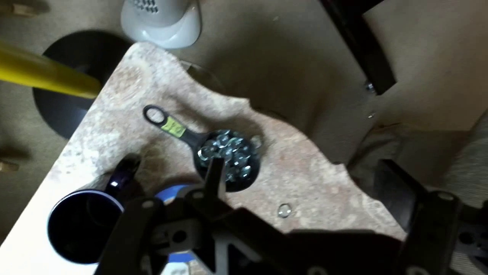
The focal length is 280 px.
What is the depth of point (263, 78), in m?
0.981
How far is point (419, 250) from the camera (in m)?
0.077
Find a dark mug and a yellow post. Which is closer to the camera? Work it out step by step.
Dark mug: at (87, 211), depth ≈ 34.2 cm
Yellow post: at (28, 69), depth ≈ 48.6 cm
Comparison: 34.2 < 48.6
Closer to the camera: dark mug
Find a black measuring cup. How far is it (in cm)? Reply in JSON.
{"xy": [160, 118], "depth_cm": 39.0}
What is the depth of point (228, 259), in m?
0.099
